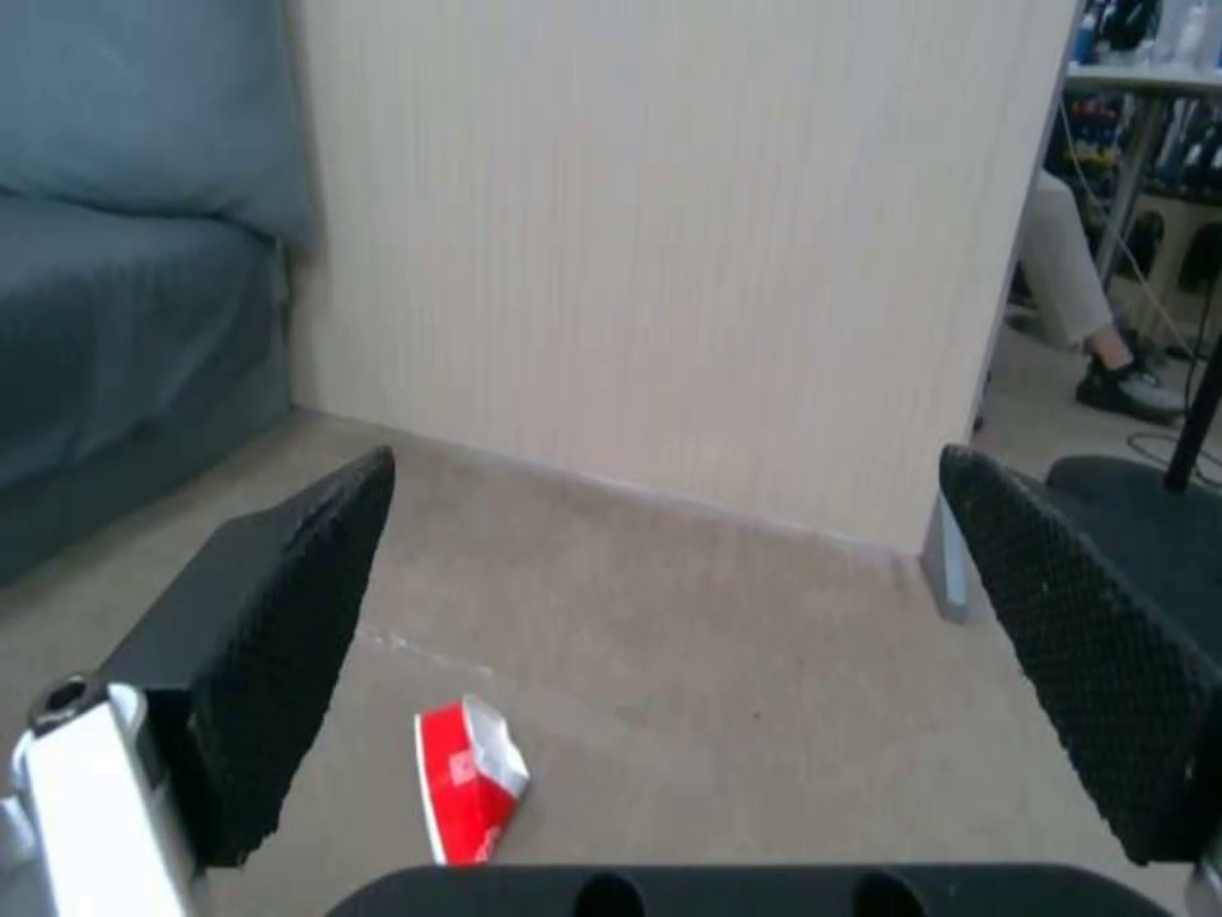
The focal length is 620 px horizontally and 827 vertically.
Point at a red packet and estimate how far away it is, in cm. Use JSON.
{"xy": [469, 780], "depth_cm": 60.6}
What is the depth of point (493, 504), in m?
1.053
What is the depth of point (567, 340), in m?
1.081
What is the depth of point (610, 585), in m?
0.925
